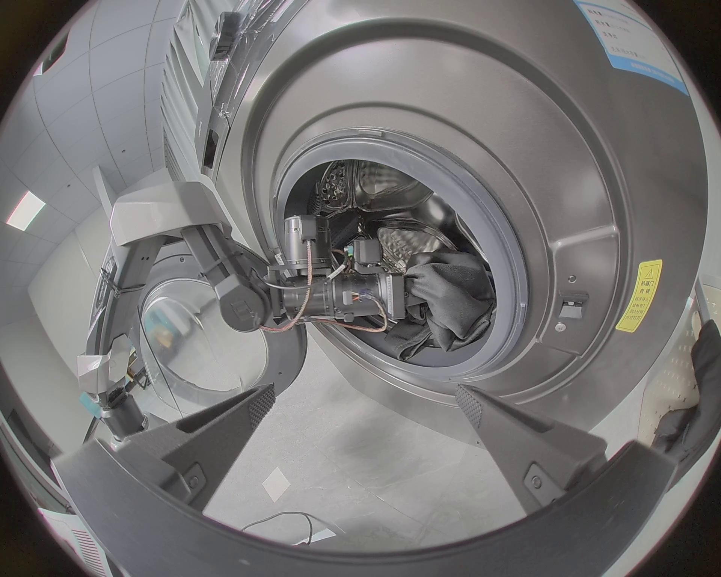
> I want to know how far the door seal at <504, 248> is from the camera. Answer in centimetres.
9.5 centimetres
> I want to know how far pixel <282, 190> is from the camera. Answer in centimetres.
18.3 centimetres
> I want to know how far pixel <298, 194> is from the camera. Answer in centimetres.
20.5 centimetres
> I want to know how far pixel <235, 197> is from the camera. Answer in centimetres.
26.3 centimetres
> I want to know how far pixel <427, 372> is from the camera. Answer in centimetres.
26.0 centimetres
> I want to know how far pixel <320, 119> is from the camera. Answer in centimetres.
11.3 centimetres
